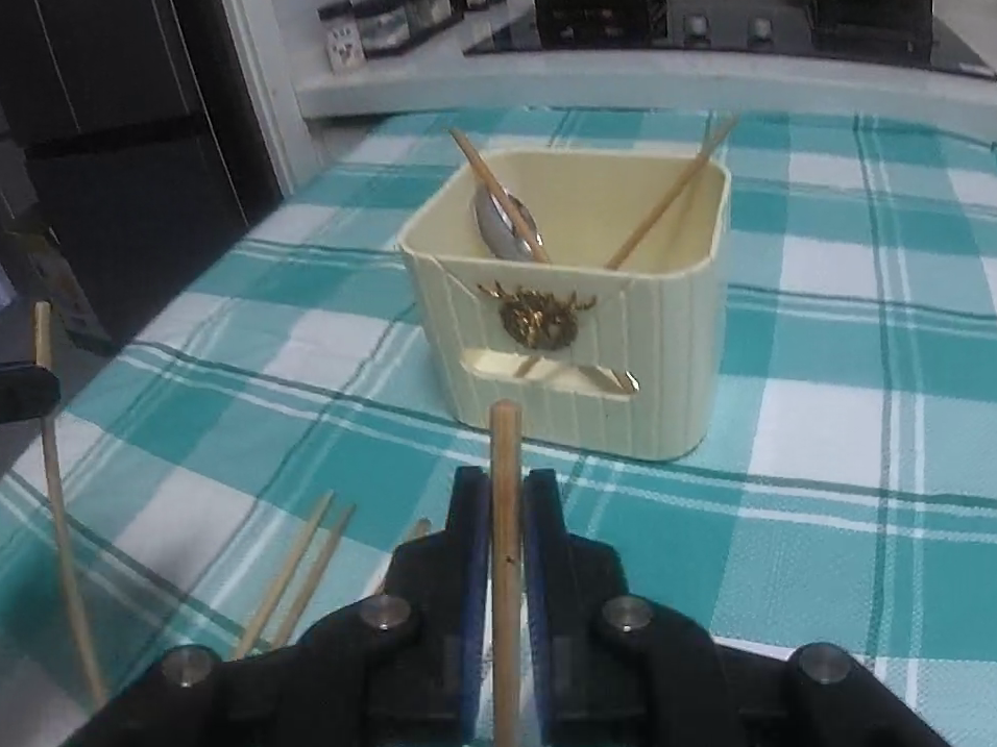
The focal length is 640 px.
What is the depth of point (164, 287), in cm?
130.3
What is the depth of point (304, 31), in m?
0.889
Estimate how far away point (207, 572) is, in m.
0.317
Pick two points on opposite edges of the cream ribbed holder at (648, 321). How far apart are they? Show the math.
Physical size ≈ 15.2 cm
Opposite edges: (417, 293), (724, 308)
Apparent size = √((724 − 417)² + (308 − 293)²) = 307 px
